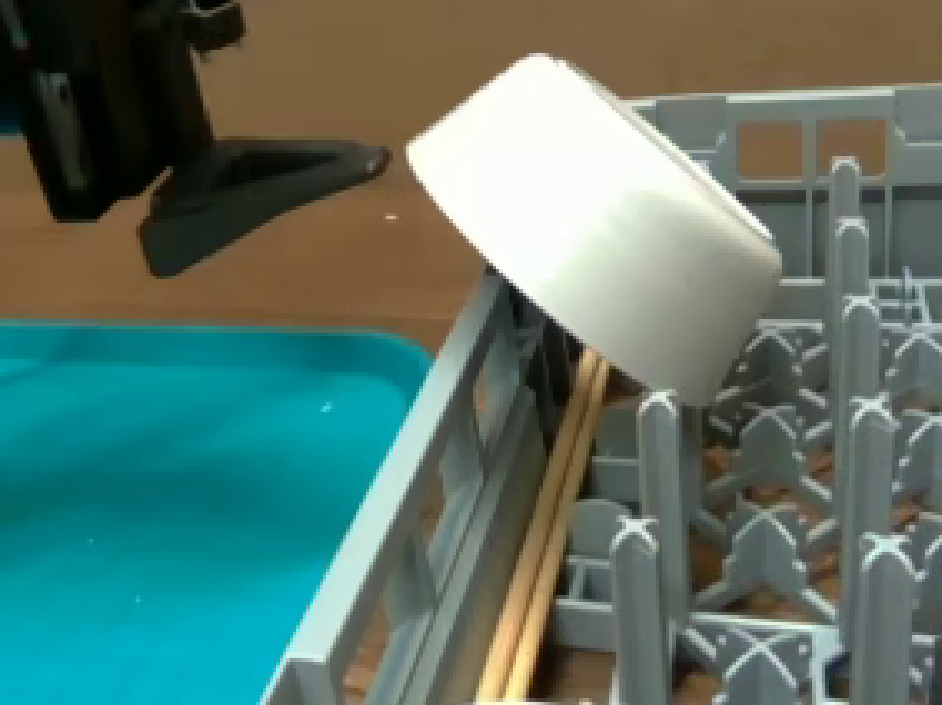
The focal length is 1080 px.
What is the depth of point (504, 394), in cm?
33.7
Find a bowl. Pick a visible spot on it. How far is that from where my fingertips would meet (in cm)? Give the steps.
Where the fingertips would meet: pixel (407, 658), depth ≈ 9.5 cm
Bowl: pixel (604, 217), depth ≈ 27.2 cm
Forward = object depth - fingertip depth = 27.2 - 9.5 = 17.7 cm
Right of the fingertips ≈ 4.9 cm
Down from the fingertips ≈ -4.6 cm
Distance = √(forward² + right² + down²) = √(17.7² + 4.9² + (-4.6)²) = 18.9 cm
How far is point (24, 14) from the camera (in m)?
0.30
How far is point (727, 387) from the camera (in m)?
0.41
